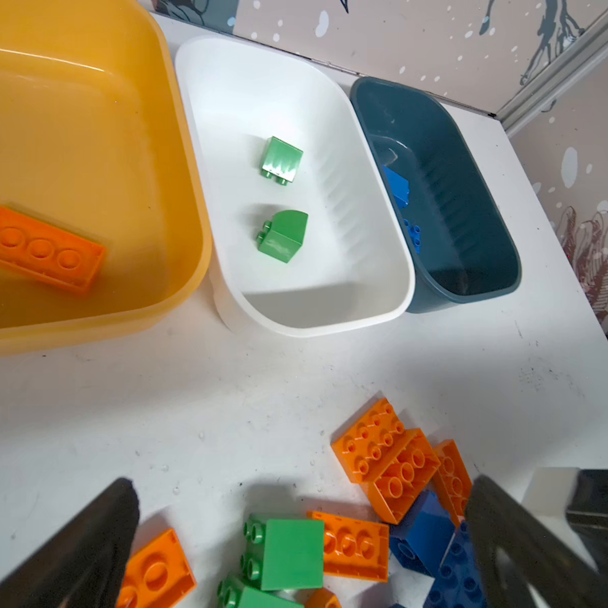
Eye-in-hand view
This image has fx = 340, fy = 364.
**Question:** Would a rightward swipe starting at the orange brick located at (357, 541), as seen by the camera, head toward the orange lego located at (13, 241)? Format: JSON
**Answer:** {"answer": "no"}

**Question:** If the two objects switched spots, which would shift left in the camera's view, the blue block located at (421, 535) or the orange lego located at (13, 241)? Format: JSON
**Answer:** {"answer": "the blue block"}

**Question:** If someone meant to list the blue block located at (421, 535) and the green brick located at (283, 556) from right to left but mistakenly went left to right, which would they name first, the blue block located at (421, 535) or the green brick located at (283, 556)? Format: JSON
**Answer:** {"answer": "the green brick"}

